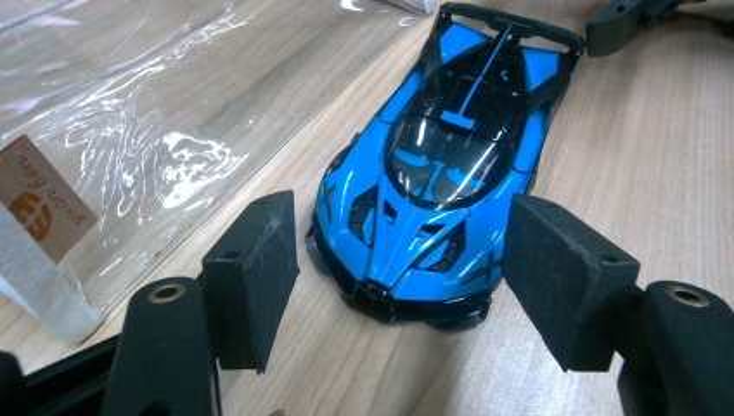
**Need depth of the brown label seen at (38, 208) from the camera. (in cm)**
10.0 centimeters

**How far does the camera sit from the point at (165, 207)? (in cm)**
14.8 centimeters

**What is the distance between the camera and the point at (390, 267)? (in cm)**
11.6 centimeters

